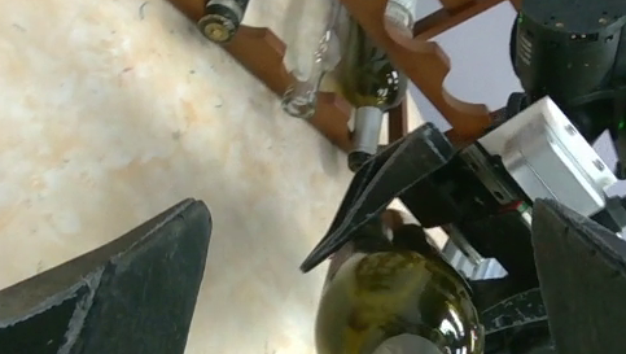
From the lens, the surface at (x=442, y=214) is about 12.8 in away.
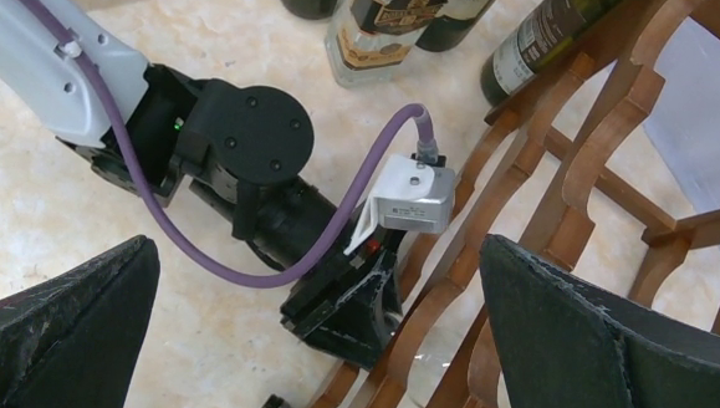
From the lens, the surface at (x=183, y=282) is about 17.6 in away.
